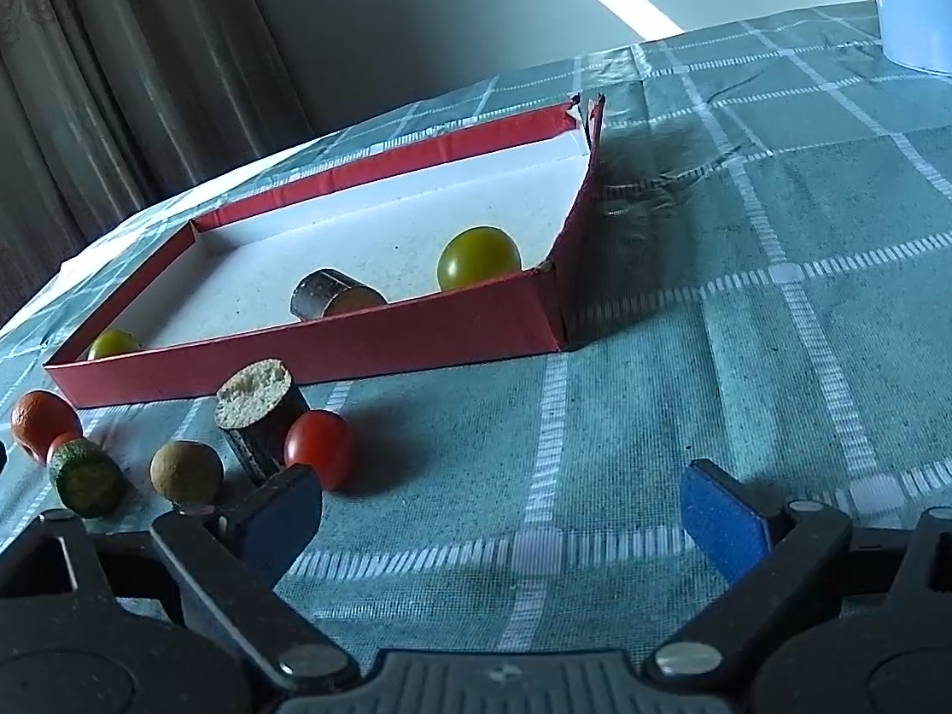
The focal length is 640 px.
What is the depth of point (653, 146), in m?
0.36
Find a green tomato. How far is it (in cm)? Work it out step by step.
Position in the image: (482, 254)
Opposite edges: (438, 266), (514, 243)
Span in pixels = sqrt((514 - 438)^2 + (266 - 243)^2) = 79 px
True span ≈ 3.2 cm
Distance from the camera = focal length * true span / span in pixels = 640 * 3.2 / 79 = 25.9 cm
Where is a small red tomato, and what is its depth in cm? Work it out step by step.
Position in the image: (321, 438)
Opposite edges: (291, 426), (351, 466)
Span in pixels = sqrt((351 - 291)^2 + (466 - 426)^2) = 72 px
True span ≈ 2.4 cm
Distance from the camera = focal length * true span / span in pixels = 640 * 2.4 / 72 = 21.3 cm
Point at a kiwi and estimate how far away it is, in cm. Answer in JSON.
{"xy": [189, 473], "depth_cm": 20.9}
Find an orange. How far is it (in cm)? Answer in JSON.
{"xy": [41, 415], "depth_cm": 26.3}
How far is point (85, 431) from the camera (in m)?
0.30
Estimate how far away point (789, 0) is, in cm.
89.1
